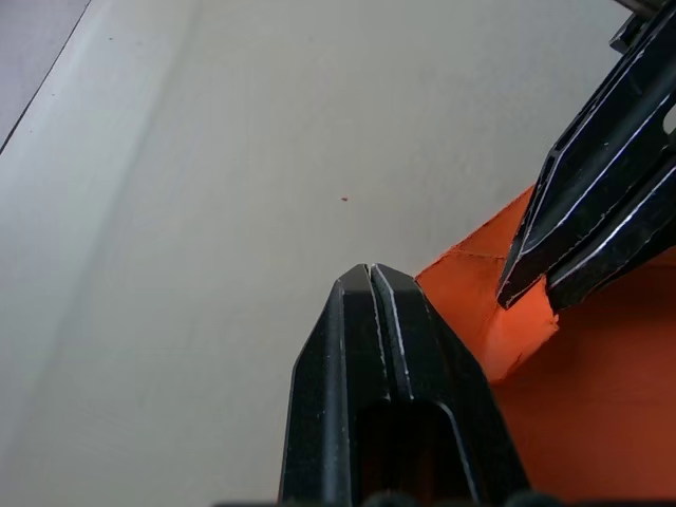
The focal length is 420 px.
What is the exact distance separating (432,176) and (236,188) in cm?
6.6

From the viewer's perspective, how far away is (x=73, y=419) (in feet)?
0.357

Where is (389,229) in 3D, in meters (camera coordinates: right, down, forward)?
(0.015, -0.007, 0.127)

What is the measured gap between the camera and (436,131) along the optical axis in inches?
5.71

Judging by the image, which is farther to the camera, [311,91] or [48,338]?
[311,91]

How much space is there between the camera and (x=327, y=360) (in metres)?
0.064

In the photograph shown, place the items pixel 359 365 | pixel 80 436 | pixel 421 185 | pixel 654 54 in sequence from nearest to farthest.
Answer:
pixel 359 365 < pixel 654 54 < pixel 80 436 < pixel 421 185

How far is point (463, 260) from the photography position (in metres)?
0.119

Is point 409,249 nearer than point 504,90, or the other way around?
point 409,249

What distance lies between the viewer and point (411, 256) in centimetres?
12.2

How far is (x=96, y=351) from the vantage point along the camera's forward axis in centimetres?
11.7

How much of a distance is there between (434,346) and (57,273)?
0.124m

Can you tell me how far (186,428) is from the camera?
0.344ft

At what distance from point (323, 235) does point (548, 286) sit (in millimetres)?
64

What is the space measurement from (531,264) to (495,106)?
0.075 m

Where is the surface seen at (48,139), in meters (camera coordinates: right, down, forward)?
(-0.114, -0.044, 0.161)

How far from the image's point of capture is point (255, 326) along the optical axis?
0.116m
